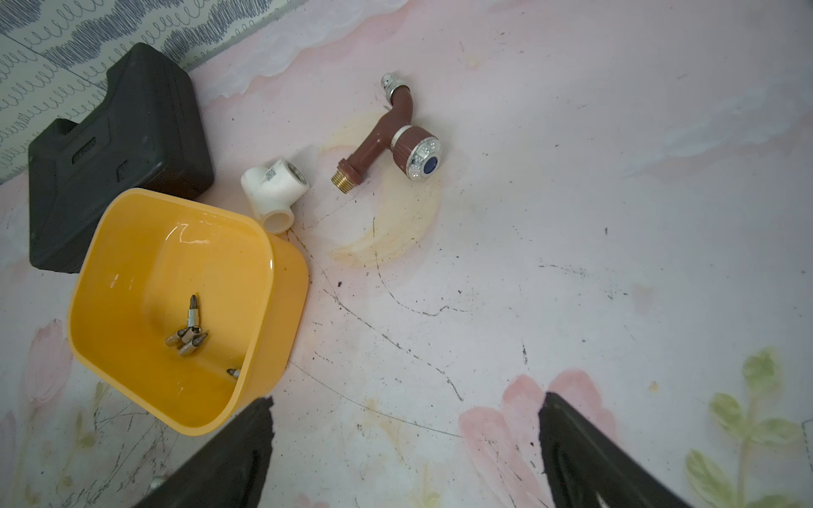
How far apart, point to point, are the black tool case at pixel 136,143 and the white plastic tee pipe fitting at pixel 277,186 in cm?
It's about 17.7 cm.
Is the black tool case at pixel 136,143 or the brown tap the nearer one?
The closer one is the brown tap.
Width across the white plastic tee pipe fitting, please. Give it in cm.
That'd be about 5.9 cm.
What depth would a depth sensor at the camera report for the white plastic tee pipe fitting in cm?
27.2 cm or so.
